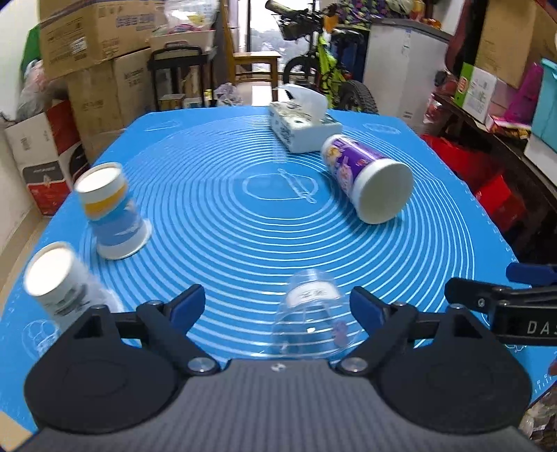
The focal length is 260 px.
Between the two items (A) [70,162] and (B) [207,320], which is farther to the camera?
(A) [70,162]

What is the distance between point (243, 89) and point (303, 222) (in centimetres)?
242.8

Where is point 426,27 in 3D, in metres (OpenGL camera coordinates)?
(0.754, 1.026, -0.863)

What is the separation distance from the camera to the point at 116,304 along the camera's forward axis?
19.6 cm

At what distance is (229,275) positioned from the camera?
0.236m

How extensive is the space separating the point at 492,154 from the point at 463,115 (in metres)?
0.222

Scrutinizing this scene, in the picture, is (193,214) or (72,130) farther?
(72,130)

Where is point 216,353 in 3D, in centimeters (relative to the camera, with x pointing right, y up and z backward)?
(-4.9, -9.8, -18.1)

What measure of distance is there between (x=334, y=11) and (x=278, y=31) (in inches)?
65.28

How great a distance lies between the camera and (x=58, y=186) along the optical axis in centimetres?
75.9

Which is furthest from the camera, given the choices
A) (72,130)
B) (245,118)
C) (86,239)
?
(72,130)

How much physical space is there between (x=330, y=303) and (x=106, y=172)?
23.0cm

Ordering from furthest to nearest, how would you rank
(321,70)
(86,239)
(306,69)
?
(306,69)
(321,70)
(86,239)

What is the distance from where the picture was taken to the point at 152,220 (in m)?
0.284

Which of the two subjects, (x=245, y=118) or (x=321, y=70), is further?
(x=321, y=70)

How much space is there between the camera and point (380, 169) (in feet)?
0.809

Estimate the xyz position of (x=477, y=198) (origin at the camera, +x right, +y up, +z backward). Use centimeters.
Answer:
(77.3, 11.6, -79.2)

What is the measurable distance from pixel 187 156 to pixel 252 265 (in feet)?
0.800

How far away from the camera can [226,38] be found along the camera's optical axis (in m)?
1.432

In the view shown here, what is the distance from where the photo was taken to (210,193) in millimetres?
323

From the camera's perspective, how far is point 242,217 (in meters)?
0.294

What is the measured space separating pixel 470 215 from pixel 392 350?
0.371 metres

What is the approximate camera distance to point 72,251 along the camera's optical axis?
0.480 ft
